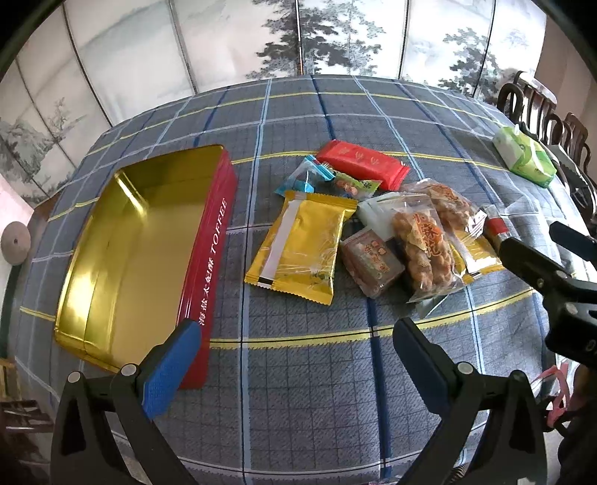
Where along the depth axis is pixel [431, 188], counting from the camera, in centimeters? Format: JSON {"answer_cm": 20.0}
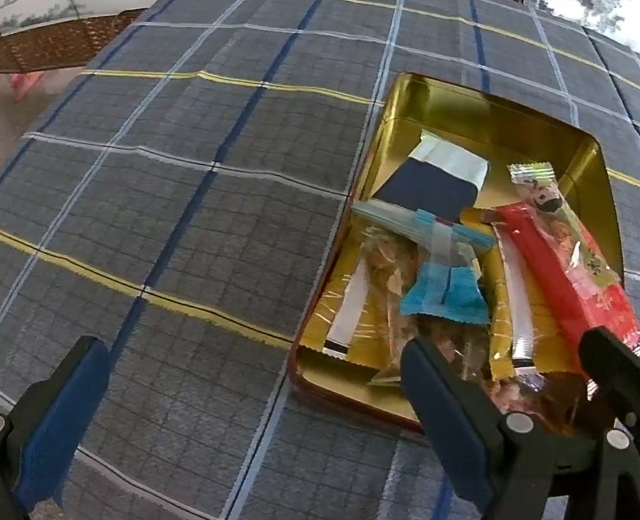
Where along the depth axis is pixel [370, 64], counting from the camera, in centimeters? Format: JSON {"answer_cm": 35.5}
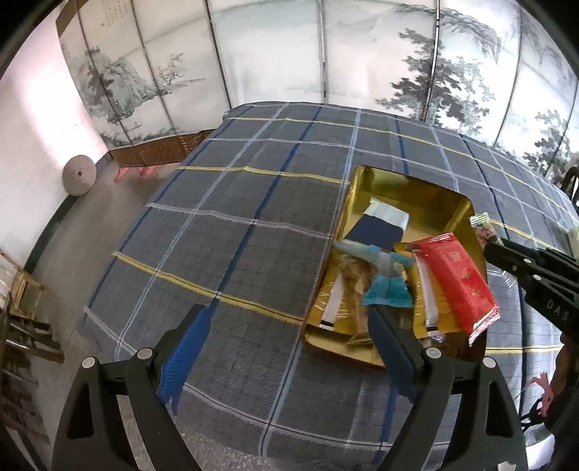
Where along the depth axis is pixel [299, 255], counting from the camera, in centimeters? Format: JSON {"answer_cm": 25.9}
